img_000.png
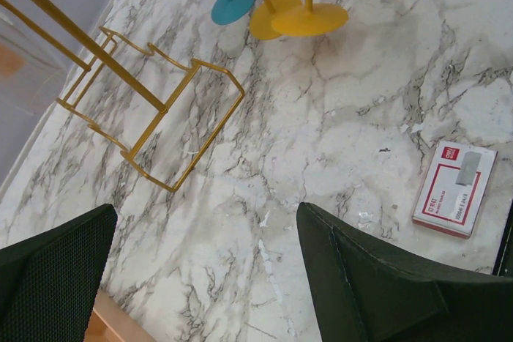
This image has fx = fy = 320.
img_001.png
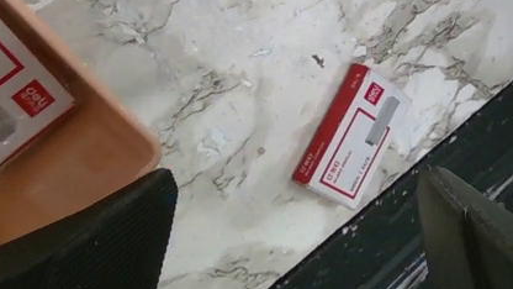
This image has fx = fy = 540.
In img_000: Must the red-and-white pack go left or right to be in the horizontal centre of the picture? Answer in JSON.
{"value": "left"}
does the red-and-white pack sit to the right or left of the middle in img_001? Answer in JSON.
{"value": "right"}
